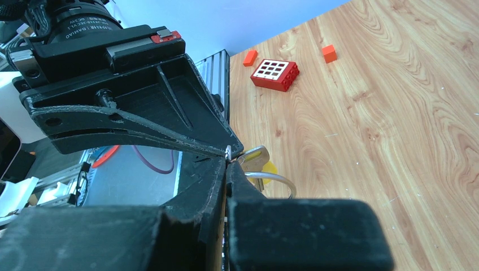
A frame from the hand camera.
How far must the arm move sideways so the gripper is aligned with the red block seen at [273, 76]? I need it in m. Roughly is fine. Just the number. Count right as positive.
+0.09

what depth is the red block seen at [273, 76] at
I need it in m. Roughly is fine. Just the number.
0.55

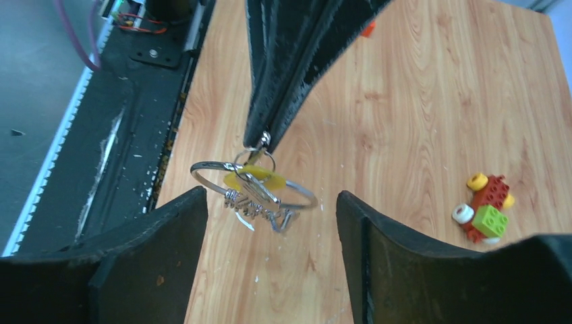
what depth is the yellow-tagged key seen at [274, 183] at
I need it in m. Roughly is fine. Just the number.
0.14

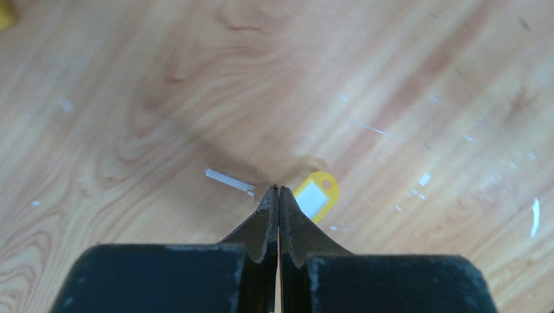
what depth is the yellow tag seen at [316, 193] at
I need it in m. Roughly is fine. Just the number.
0.18

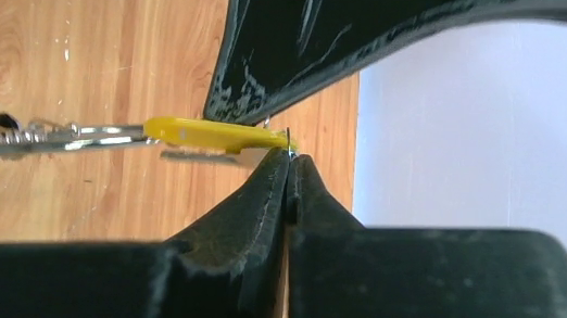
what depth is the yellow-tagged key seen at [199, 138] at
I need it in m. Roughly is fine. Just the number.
0.14

